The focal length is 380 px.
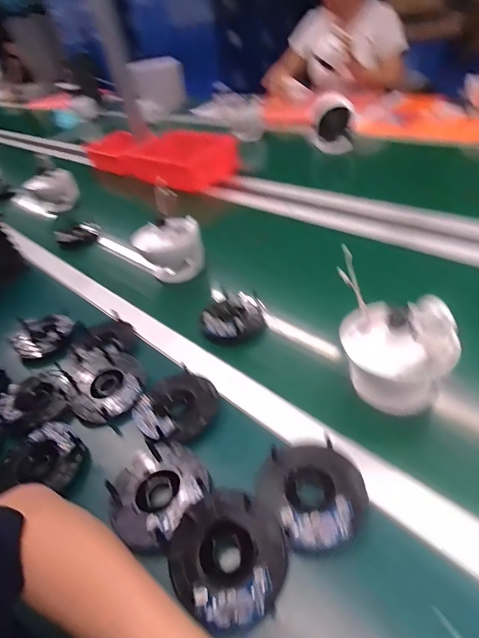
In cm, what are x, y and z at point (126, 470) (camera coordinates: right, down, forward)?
(-12.7, 16.9, 42.3)

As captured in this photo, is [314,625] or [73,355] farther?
[73,355]

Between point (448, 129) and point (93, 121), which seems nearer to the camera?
point (448, 129)

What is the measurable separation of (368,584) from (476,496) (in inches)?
10.40

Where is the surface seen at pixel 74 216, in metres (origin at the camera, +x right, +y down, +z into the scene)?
(-0.513, -0.318, 1.173)

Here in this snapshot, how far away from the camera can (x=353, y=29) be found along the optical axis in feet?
4.419

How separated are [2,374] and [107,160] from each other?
0.867m

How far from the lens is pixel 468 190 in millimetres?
1024

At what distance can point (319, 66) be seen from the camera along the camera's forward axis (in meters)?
1.441

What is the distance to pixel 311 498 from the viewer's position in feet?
1.215

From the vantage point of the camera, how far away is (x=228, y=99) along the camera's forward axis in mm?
1316

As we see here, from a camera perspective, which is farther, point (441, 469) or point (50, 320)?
point (50, 320)

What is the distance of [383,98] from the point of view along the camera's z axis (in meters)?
1.284

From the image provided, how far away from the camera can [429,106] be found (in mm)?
1142

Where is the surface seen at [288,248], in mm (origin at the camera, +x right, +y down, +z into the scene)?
(121, -175, 939)

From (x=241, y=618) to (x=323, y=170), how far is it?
113.6 centimetres

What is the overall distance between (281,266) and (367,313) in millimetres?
505

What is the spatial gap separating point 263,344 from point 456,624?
0.381m

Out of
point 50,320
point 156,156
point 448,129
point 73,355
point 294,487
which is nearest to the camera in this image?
point 294,487

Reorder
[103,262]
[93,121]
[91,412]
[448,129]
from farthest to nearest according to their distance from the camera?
[93,121] → [448,129] → [103,262] → [91,412]

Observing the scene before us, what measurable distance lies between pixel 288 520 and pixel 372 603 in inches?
3.44

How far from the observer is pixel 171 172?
54.53 inches

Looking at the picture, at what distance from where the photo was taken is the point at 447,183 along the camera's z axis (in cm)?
103.2
